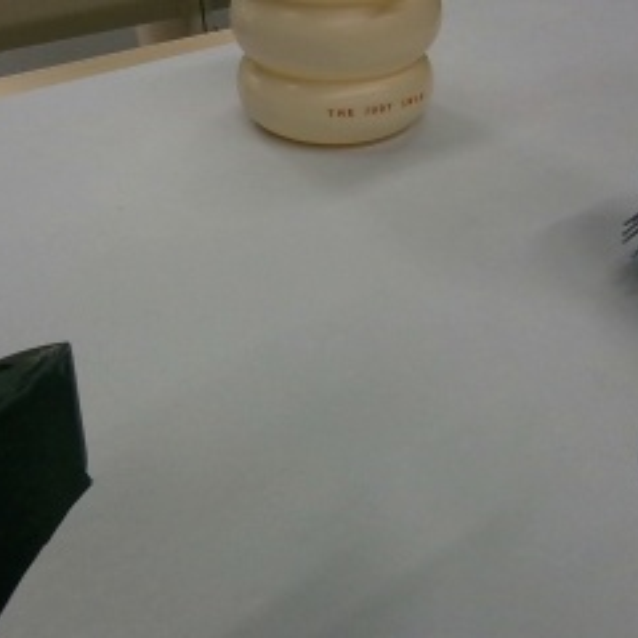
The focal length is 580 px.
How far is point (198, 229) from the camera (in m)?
0.24
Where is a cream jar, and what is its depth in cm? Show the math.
Pixel: (333, 70)
Endpoints: (240, 71), (429, 71)
Span in pixels = 429 − 240 = 189 px
True span ≈ 9.4 cm
Distance from the camera = focal length × true span ÷ span in pixels = 580 × 9.4 ÷ 189 = 28.8 cm
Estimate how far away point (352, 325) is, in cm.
20.1
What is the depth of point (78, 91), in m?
0.35
